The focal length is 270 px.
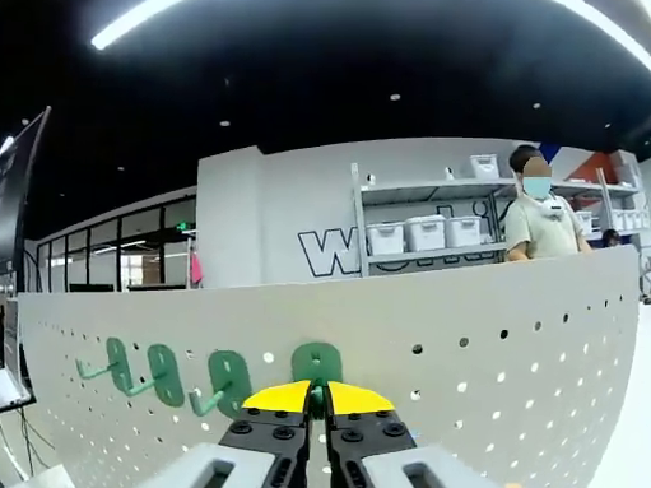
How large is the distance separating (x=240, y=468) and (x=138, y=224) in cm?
463.8

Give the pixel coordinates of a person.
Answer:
[540,217]

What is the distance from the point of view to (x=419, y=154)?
108.20 inches

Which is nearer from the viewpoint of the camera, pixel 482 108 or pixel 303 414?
pixel 303 414

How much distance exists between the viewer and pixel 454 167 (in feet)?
8.784

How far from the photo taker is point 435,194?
2.345 meters

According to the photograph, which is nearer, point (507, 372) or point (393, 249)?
point (507, 372)

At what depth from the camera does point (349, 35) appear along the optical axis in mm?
1515

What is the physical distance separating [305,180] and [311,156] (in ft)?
0.989

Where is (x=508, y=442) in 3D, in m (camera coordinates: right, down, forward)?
(0.120, 0.124, 0.105)

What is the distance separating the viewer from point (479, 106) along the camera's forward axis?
2225 mm

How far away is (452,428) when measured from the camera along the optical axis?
11.3cm

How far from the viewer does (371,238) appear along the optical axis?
202.7 cm

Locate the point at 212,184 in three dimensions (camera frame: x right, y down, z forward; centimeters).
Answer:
(-124.0, -67.2, 273.9)

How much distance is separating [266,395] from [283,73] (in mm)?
2314

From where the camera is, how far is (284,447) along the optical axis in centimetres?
5.8

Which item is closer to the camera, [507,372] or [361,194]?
[507,372]

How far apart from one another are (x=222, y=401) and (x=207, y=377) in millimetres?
17
